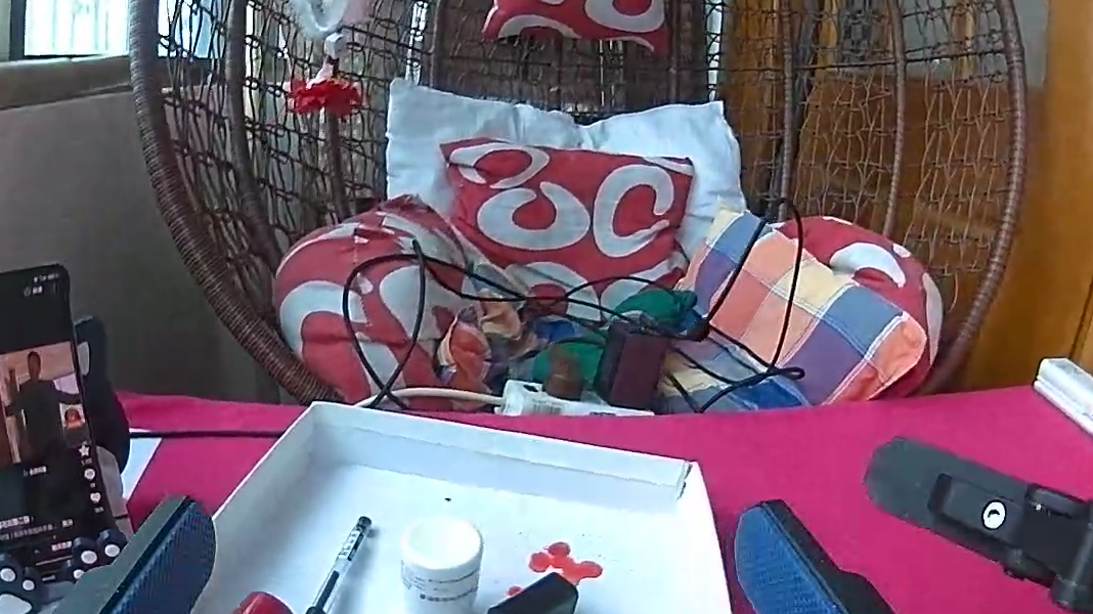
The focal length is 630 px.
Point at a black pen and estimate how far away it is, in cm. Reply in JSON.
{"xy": [319, 611], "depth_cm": 27.0}
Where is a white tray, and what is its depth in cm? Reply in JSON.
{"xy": [483, 452], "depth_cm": 38.9}
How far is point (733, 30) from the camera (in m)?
0.936
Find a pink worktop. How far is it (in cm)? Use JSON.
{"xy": [841, 452], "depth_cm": 43.9}
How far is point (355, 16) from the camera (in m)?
0.578
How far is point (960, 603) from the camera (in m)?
0.281
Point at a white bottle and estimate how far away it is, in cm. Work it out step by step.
Pixel: (442, 578)
Opposite edges: (402, 580), (478, 580)
Span in the image = 478 - 402 = 76 px
Actual span ≈ 3.3 cm
Depth = focal length × actual span / span in the image = 630 × 3.3 / 76 = 27.4 cm
